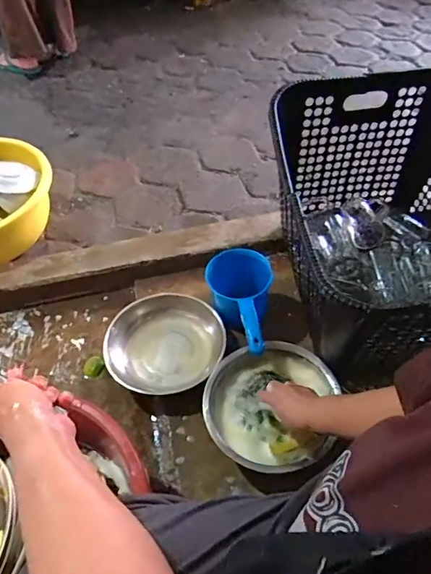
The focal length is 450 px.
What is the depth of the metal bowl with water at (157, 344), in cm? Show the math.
Opposite edges: (102, 345), (226, 345)
Physical size ≈ 25.5 cm
Size in pixels = 226 − 102 = 124 px
Depth = focal length × physical size ÷ size in pixels = 450 × 25.5 ÷ 124 = 92.5 cm
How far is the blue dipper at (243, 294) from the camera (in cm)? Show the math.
Opposite edges: (253, 249), (253, 353)
Physical size ≈ 21.3 cm
Size in pixels = 353 − 249 = 104 px
Depth = focal length × physical size ÷ size in pixels = 450 × 21.3 ÷ 104 = 92.2 cm
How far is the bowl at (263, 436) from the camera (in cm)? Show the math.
Opposite edges: (202, 393), (341, 393)
Physical size ≈ 24.9 cm
Size in pixels = 341 − 202 = 139 px
Depth = focal length × physical size ÷ size in pixels = 450 × 24.9 ÷ 139 = 80.6 cm
